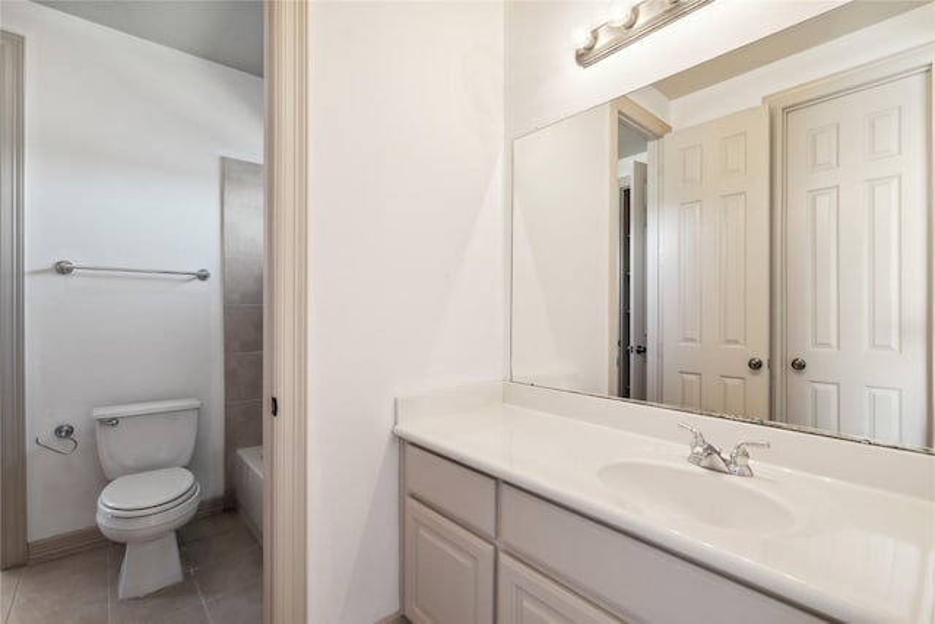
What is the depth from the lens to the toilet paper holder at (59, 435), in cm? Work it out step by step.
Opposite edges: (34, 442), (78, 442)
Physical size across the line of sight ≈ 19.8 cm
Size in pixels = 78 - 34 = 44 px
Focal length ≈ 430 px
Depth = focal length · physical size / size in pixels = 430 · 19.8 / 44 = 193.5 cm
